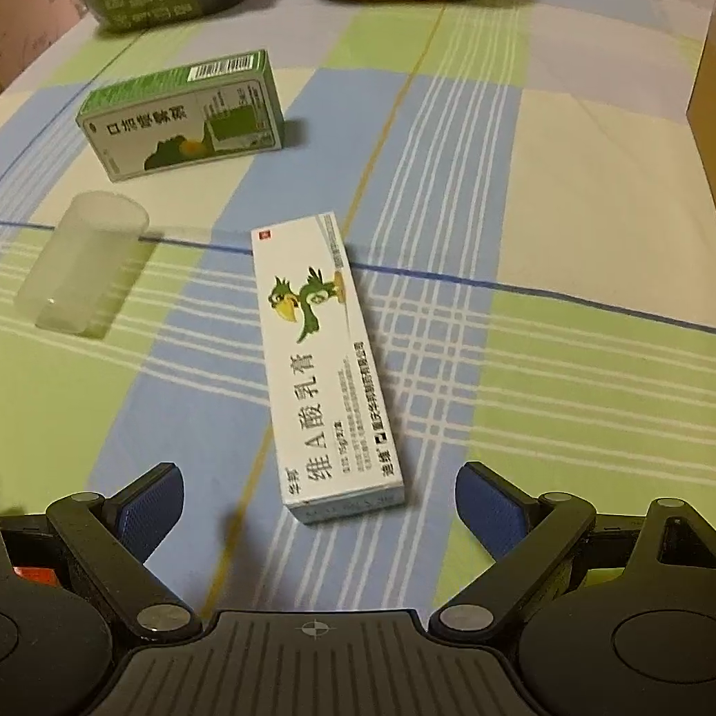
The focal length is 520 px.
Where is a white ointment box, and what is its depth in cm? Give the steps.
Position in the image: (326, 365)
Endpoints: (266, 379), (373, 357)
Size in pixels = √((373 − 266)² + (379 − 357)²) = 109 px
Physical size ≈ 3.9 cm
Distance from the camera = focal length × physical size / size in pixels = 520 × 3.9 / 109 = 18.6 cm
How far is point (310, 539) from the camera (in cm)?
17.8
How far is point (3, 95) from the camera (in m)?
0.428
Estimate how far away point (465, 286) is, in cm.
22.3
